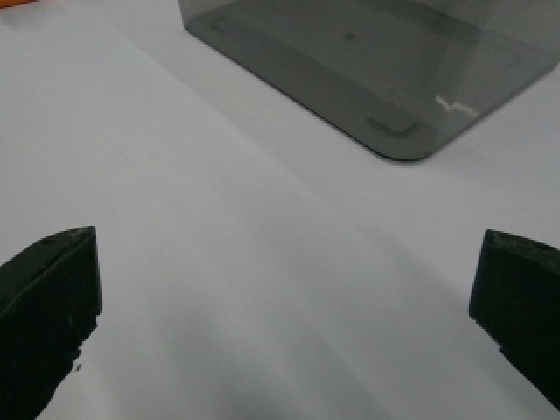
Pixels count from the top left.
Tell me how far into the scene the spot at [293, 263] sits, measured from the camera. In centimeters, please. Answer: The depth is 16.3cm.
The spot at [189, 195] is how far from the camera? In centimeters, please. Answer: The camera is 18.6cm from the spot at [189, 195].
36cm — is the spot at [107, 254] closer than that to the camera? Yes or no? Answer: Yes.
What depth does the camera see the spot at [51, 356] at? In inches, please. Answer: Estimated at 2.5in.
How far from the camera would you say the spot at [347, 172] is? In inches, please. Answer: The spot at [347, 172] sits about 7.8in away.
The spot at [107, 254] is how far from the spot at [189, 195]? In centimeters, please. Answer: Roughly 4.8cm.
